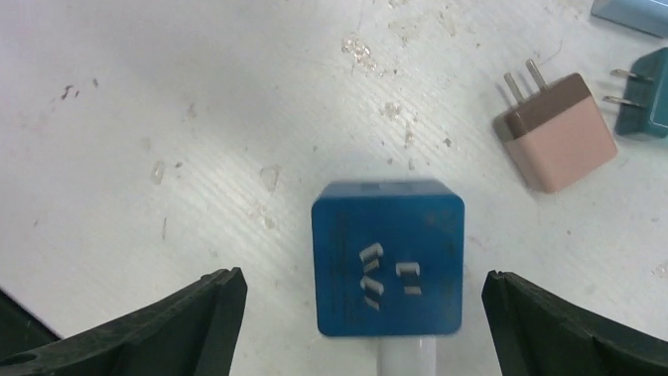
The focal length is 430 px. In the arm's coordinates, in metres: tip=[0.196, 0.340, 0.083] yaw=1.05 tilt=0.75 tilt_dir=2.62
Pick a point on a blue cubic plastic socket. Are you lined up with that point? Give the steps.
Blue cubic plastic socket: at (385, 224)
Going straight down, the gripper lands at: (364, 264)
Gap right in the image ≈ 0.009 m
Gap up in the image ≈ 0.016 m
Image right, in the arm's axes = (cos(yaw), sin(yaw)) = (cos(1.05), sin(1.05)) = (0.498, 0.867)
Image up, in the arm's axes = (-sin(yaw), cos(yaw)) = (-0.867, 0.498)
Move = gap right · image right + gap up · image up = 0.009 · (0.498, 0.867) + 0.016 · (-0.867, 0.498) = (-0.009, 0.016) m
New position = tip + move = (0.196, 0.340) + (-0.009, 0.016) = (0.187, 0.356) m
Distance to move = √((-0.009)² + 0.016²) = 0.018 m
Lined up (within 0.02 m)? 0.018 < 0.02, so yes
